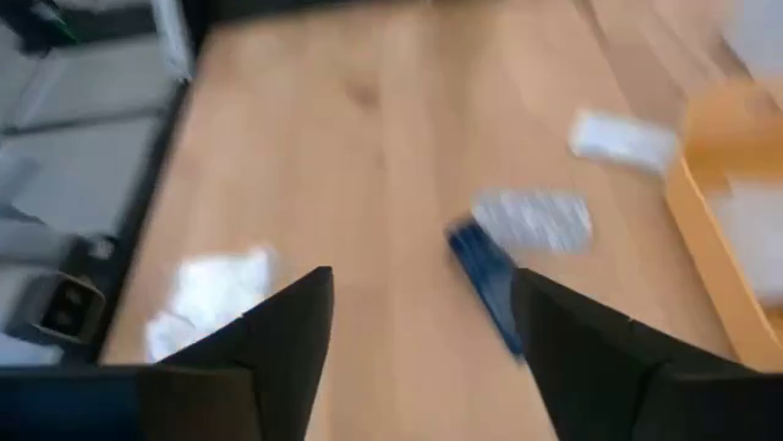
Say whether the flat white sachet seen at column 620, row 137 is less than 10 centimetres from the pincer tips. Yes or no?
no
